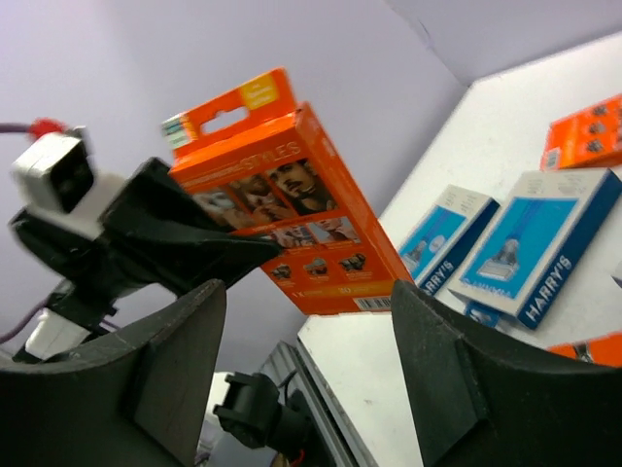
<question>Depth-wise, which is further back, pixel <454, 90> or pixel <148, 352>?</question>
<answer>pixel <454, 90></answer>
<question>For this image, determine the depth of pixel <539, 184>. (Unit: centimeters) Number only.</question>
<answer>46.5</answer>
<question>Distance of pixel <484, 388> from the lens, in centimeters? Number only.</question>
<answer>6.6</answer>
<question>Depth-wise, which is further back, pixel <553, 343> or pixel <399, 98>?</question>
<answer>pixel <399, 98></answer>
